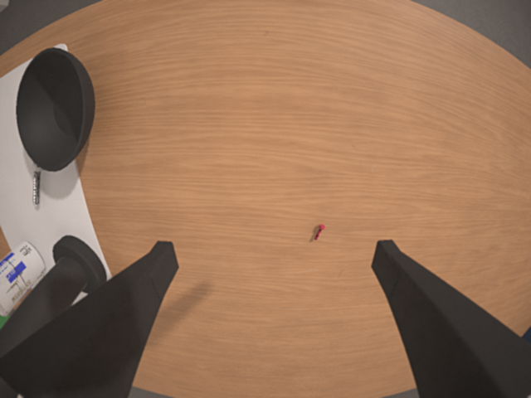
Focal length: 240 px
* **TCP to the bowl @ x=55, y=109 along tool axis:** 0.09 m
* **the bowl @ x=55, y=109 in-plane TCP correction:** left: 0.23 m, up: 0.09 m
* **required lateral move for the can @ x=18, y=274:** left
* **tool-frame move to the point at x=167, y=114:** left: 0.09 m, up: 0.07 m, forward: 0.10 m
* **the bolt @ x=36, y=183 forward separation from the jaw tips along the tool axis:** 0.08 m
* **the bolt @ x=321, y=228 approach depth from the gripper tips:** 0.10 m
* **gripper advance to level with the can @ x=18, y=274:** 0.04 m
